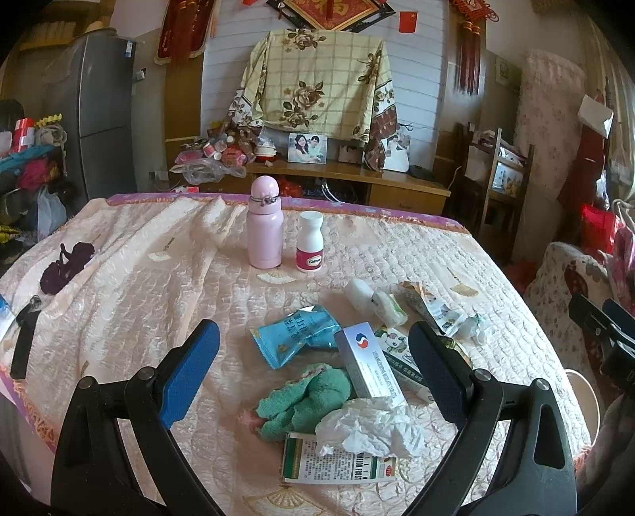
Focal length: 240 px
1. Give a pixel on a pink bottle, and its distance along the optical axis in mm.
(265,224), 399 millimetres
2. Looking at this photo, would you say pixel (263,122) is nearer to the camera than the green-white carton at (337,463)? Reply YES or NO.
NO
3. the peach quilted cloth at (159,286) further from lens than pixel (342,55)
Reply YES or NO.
NO
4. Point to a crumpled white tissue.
(369,427)
